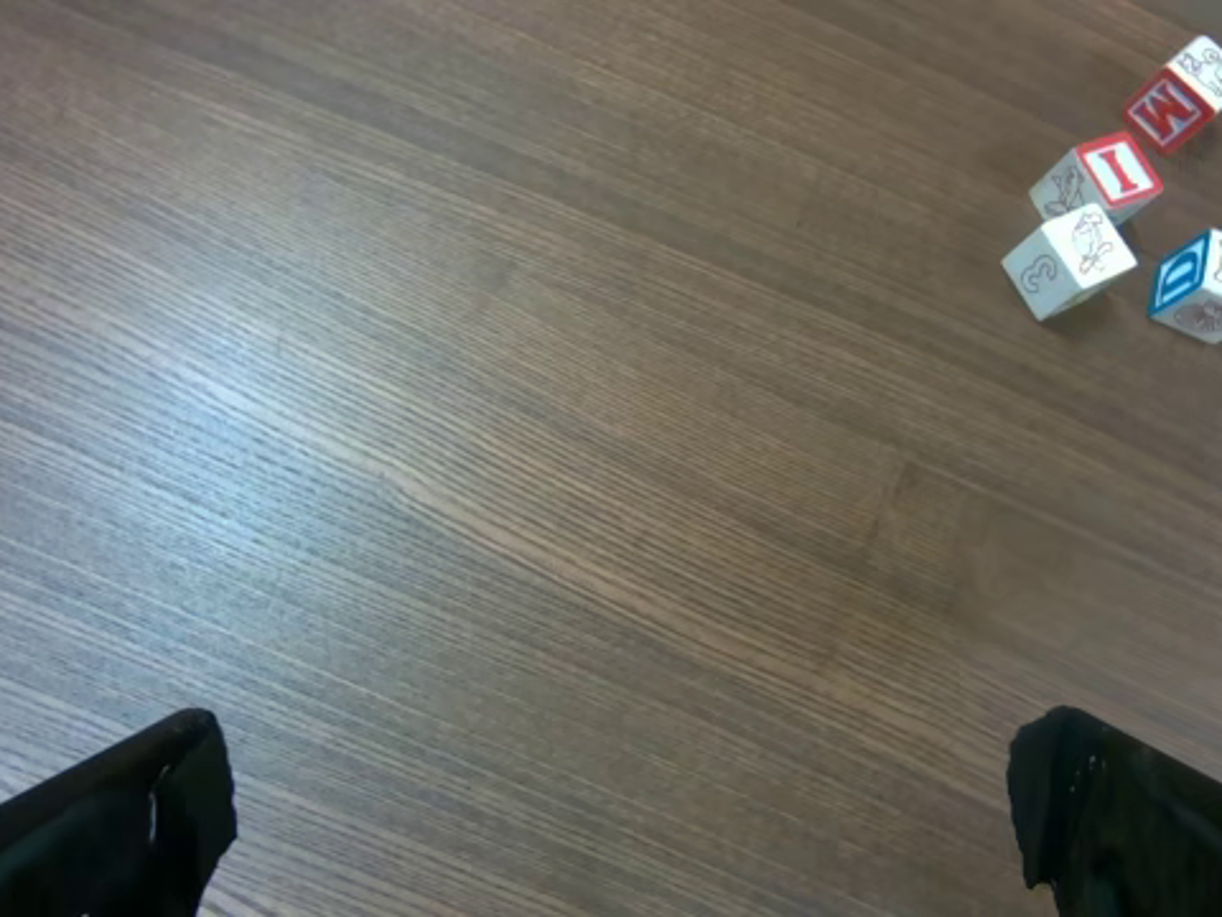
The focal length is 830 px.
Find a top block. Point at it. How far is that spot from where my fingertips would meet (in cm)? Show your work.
Where the fingertips would meet: pixel (628, 754), depth: about 9.5 cm
Top block: pixel (1202, 80), depth: about 34.9 cm
Forward = object depth - fingertip depth = 34.9 - 9.5 = 25.4 cm
Right of the fingertips: about 24.3 cm
Down from the fingertips: about -19.6 cm
Straight-line distance = sqrt(forward^2 + right^2 + down^2) = sqrt(25.4^2 + 24.3^2 + (-19.6)^2) = 40.2 cm
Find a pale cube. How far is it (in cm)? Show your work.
Pixel: (1073, 255)
Opposite edges: (1044, 226), (1091, 296)
Span in the image = sqrt((1091 - 1044)^2 + (296 - 226)^2) = 84 px
Physical span: about 3.2 cm
Distance from the camera = focal length * physical span / span in the image = 830 * 3.2 / 84 = 31.6 cm
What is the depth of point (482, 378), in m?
0.291
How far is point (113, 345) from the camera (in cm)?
27.3
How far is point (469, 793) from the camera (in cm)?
25.1
